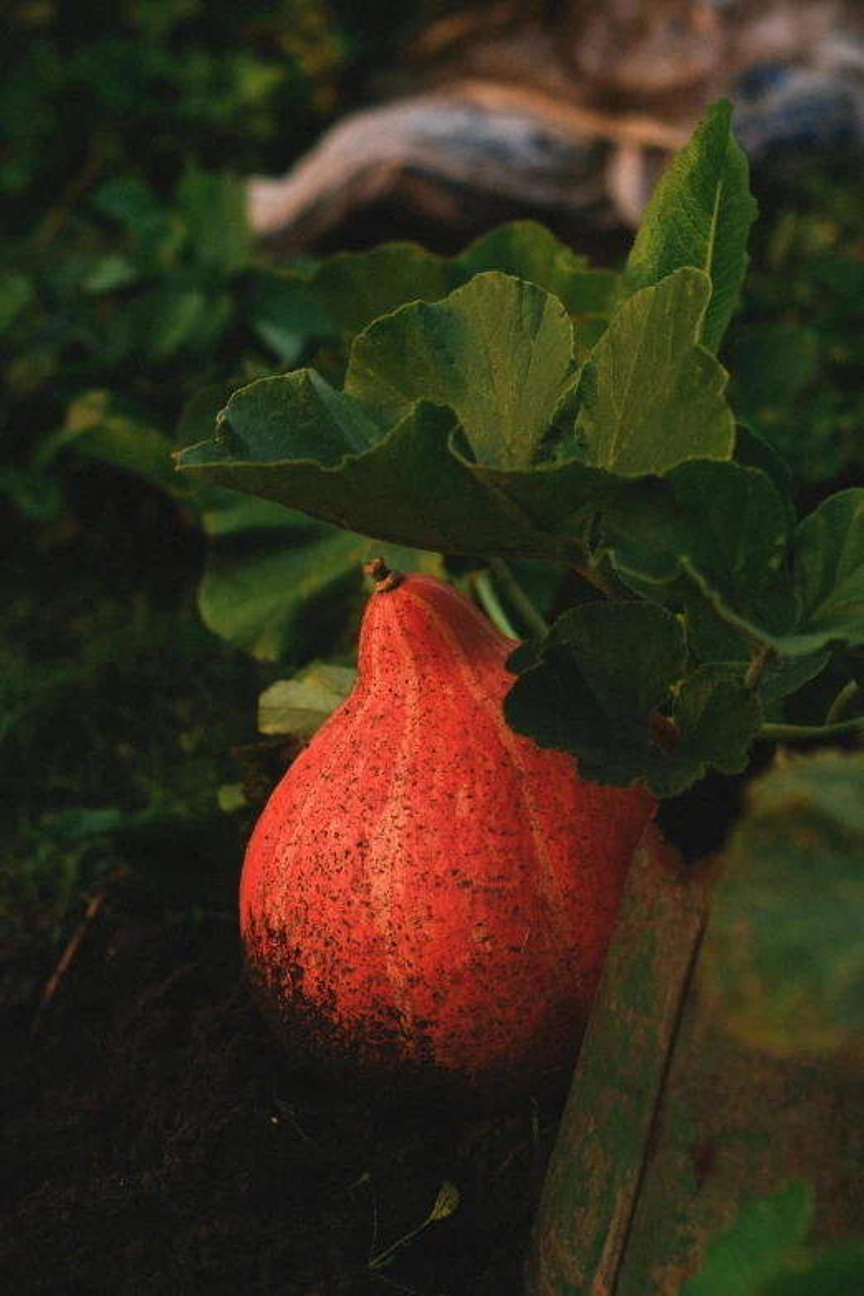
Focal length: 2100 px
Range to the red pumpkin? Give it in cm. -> 83.0
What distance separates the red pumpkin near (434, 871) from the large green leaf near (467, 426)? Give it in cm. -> 17.6
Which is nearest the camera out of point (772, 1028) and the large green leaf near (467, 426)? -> point (772, 1028)
